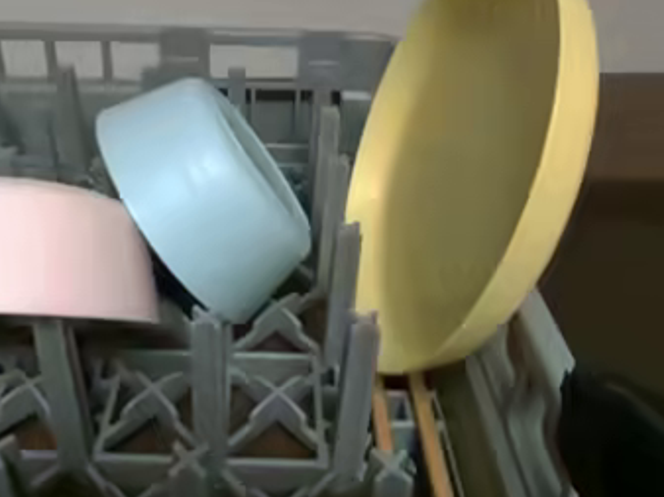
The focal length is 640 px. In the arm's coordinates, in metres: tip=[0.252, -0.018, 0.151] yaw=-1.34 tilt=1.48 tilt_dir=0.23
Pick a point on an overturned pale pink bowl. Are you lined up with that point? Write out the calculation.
Overturned pale pink bowl: pixel (2, 248)
Going straight down, the gripper lands: below the picture
Error right in the picture ≈ -0.080 m
Error up in the picture ≈ 0.103 m
Picture right, in the arm's axes = (cos(yaw), sin(yaw)) = (cos(-1.34), sin(-1.34)) = (0.229, -0.973)
Picture up, in the arm's axes = (-sin(yaw), cos(yaw)) = (0.973, 0.229)
Move = error right × picture right + error up × picture up = -0.080 × (0.229, -0.973) + 0.103 × (0.973, 0.229) = (0.082, 0.101) m
Goal = tip + move = (0.252, -0.018) + (0.082, 0.101) = (0.334, 0.083) m
Distance to move = √(0.082² + 0.101²) = 0.130 m
Lined up (within 0.02 m)? 0.130 ≥ 0.02, so no
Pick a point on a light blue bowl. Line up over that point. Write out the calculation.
Light blue bowl: pixel (207, 195)
Going straight down, the gripper lands: below the picture
Error right in the picture ≈ -0.015 m
Error up in the picture ≈ 0.143 m
Picture right, in the arm's axes = (cos(yaw), sin(yaw)) = (cos(-1.34), sin(-1.34)) = (0.229, -0.973)
Picture up, in the arm's axes = (-sin(yaw), cos(yaw)) = (0.973, 0.229)
Move = error right × picture right + error up × picture up = -0.015 × (0.229, -0.973) + 0.143 × (0.973, 0.229) = (0.136, 0.047) m
Goal = tip + move = (0.252, -0.018) + (0.136, 0.047) = (0.388, 0.029) m
Distance to move = √(0.136² + 0.047²) = 0.144 m
Lined up before the move (within 0.02 m)? 0.144 ≥ 0.02, so no
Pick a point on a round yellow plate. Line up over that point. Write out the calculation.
Round yellow plate: pixel (482, 158)
Going straight down, the gripper lands: below the picture
Error right in the picture ≈ 0.100 m
Error up in the picture ≈ 0.171 m
Picture right, in the arm's axes = (cos(yaw), sin(yaw)) = (cos(-1.34), sin(-1.34)) = (0.229, -0.973)
Picture up, in the arm's axes = (-sin(yaw), cos(yaw)) = (0.973, 0.229)
Move = error right × picture right + error up × picture up = 0.100 × (0.229, -0.973) + 0.171 × (0.973, 0.229) = (0.189, -0.058) m
Goal = tip + move = (0.252, -0.018) + (0.189, -0.058) = (0.441, -0.076) m
Distance to move = √(0.189² + (-0.058)²) = 0.198 m
Lined up before the move (within 0.02 m)? 0.198 ≥ 0.02, so no
